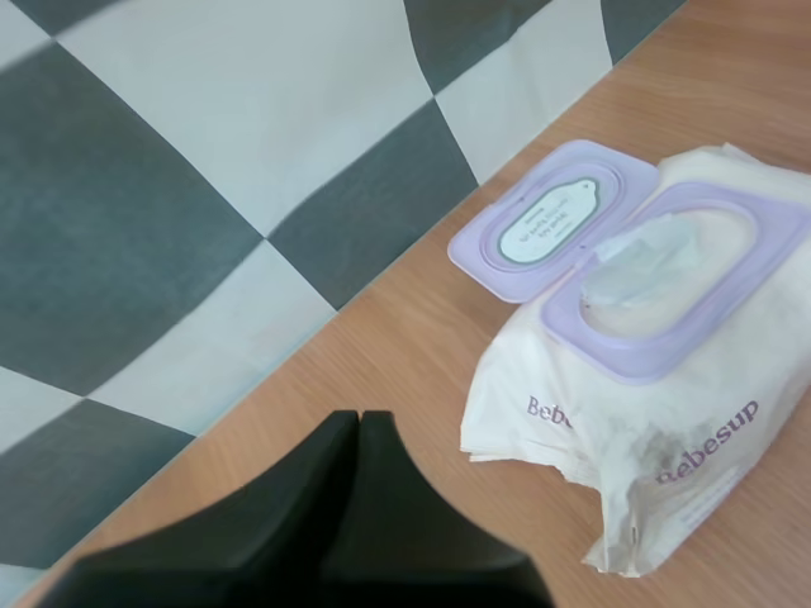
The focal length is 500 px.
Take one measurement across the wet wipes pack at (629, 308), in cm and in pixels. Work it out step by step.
Real span ~ 21.1 cm
Endpoints: (629, 157), (629, 575)
Span in the image = 575 - 157 = 418 px
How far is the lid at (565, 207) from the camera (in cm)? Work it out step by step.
Real span ~ 11.3 cm
Endpoints: (478, 281), (627, 155)
Span in the image = sqrt((627 - 478)**2 + (281 - 155)**2) = 195 px
Depth = focal length * real span / span in the image = 500 * 11.3 / 195 = 29.0 cm
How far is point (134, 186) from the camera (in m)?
0.274
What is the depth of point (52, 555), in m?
0.382
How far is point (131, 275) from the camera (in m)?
0.298
